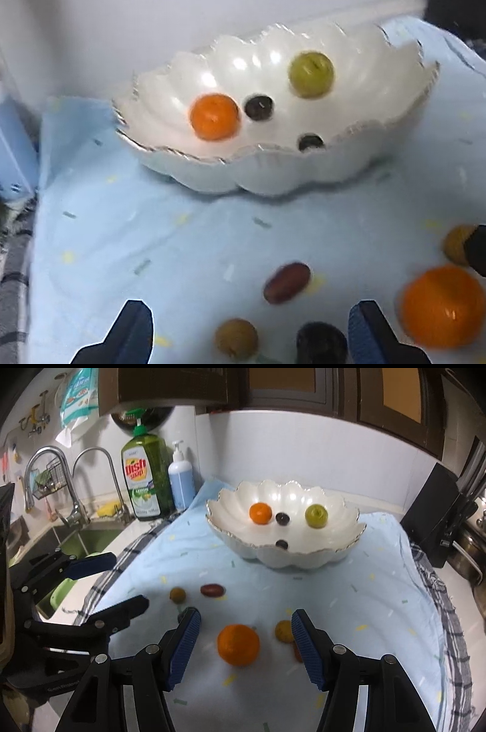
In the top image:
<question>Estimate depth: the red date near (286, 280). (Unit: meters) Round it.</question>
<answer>0.23 m</answer>
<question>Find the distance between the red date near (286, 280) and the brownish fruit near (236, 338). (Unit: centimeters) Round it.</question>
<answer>5 cm</answer>
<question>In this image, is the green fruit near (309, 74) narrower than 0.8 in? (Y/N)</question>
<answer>N</answer>
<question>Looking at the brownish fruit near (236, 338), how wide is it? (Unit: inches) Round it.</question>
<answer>1 in</answer>
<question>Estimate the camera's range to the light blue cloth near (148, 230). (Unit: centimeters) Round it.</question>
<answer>30 cm</answer>
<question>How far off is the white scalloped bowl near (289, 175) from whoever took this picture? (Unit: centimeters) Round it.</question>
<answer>26 cm</answer>
